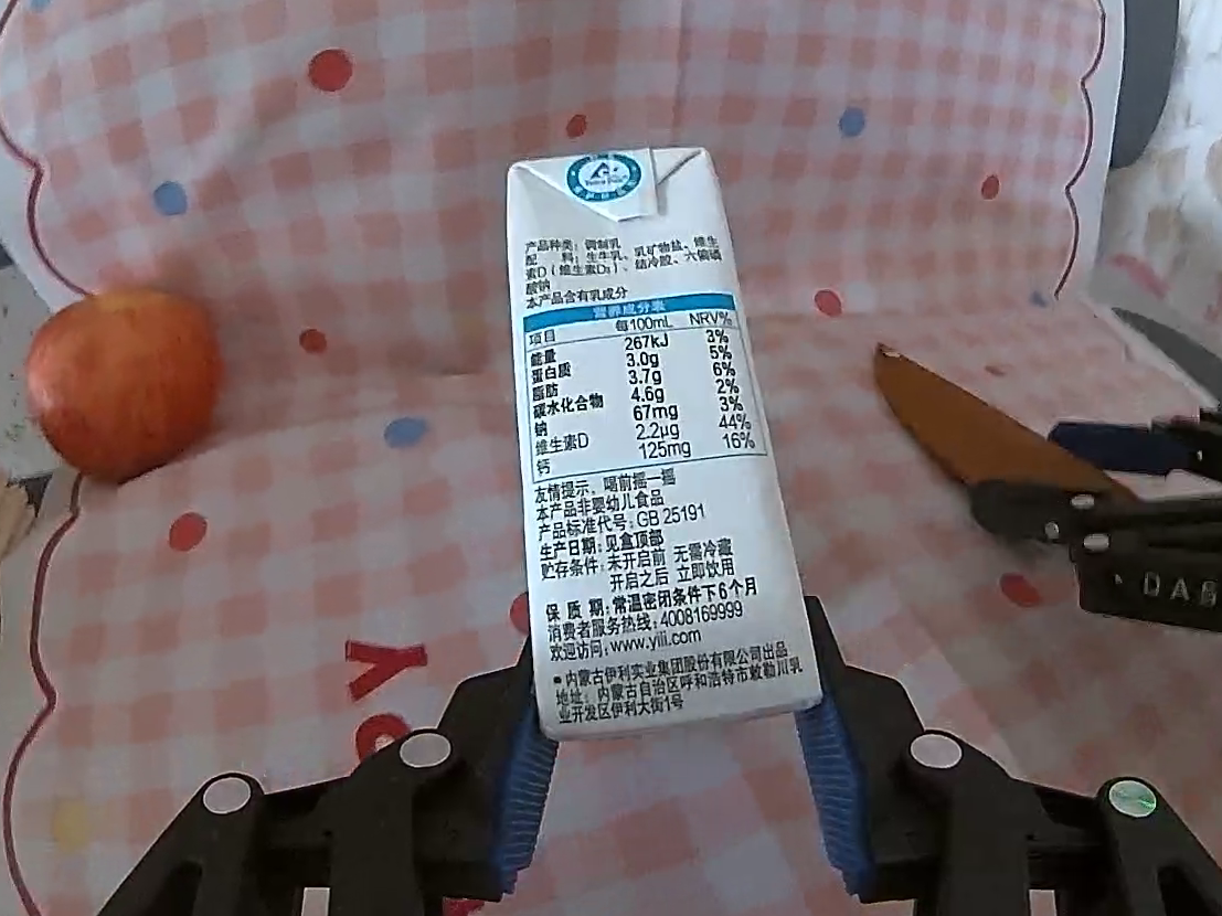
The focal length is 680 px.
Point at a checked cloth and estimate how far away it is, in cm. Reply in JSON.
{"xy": [317, 164], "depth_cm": 19.9}
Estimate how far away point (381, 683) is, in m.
0.152
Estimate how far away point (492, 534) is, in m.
0.189
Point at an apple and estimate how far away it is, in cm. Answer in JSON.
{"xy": [121, 383], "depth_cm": 17.5}
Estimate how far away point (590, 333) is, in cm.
10.2
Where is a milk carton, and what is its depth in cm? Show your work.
Location: (652, 429)
Endpoints: (520, 452), (766, 426)
Size in pixels = sqrt((766 - 520)**2 + (452 - 426)**2) = 247 px
Actual size ~ 3.6 cm
Depth = focal length * actual size / size in pixels = 680 * 3.6 / 247 = 9.9 cm
